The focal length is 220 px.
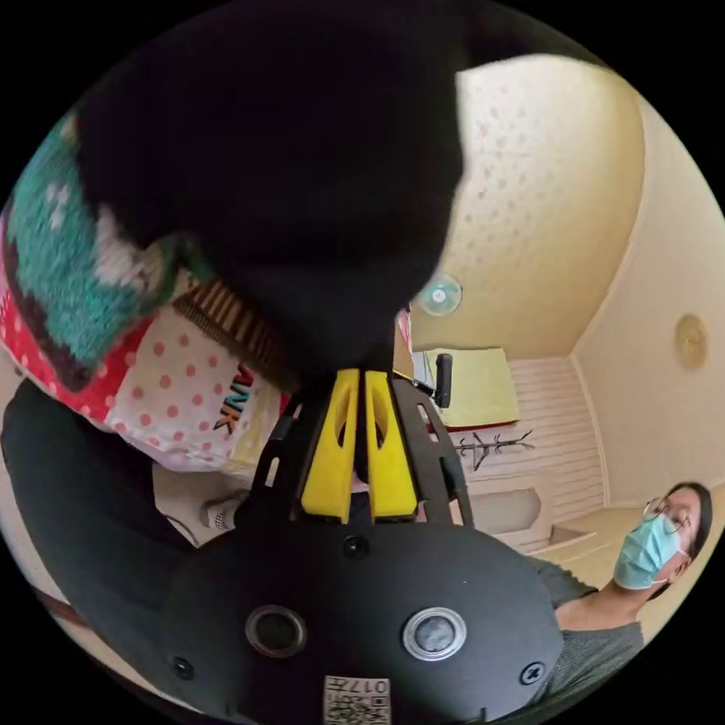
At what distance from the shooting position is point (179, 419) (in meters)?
0.14

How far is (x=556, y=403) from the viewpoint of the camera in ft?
7.58

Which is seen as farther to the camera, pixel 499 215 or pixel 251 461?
pixel 499 215

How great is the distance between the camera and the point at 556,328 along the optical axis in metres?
2.27

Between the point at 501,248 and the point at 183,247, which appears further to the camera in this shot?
the point at 501,248

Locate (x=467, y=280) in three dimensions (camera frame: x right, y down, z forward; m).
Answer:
(1.024, -0.808, 1.955)

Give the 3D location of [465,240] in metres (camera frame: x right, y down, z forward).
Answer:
(0.861, -1.044, 1.601)

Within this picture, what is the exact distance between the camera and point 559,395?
235.4 cm

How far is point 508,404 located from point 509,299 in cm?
122.9

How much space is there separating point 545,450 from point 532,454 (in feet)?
0.71

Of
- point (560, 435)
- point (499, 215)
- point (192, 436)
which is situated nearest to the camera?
point (192, 436)

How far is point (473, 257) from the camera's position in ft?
5.67

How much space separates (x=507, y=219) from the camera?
1359 mm

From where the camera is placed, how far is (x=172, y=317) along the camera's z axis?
0.13 meters

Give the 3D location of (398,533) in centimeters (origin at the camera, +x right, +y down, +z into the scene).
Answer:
(0.9, 4.4, 4.7)

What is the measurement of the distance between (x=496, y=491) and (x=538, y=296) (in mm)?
2244

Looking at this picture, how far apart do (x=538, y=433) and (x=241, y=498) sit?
313.6 centimetres

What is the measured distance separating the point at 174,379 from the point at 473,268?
224.5 cm

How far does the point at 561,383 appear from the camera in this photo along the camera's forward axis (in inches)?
95.43

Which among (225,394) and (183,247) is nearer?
(183,247)

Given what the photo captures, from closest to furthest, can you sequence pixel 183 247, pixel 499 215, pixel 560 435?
pixel 183 247, pixel 499 215, pixel 560 435

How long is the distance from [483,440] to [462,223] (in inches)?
91.77

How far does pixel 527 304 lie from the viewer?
2.05m
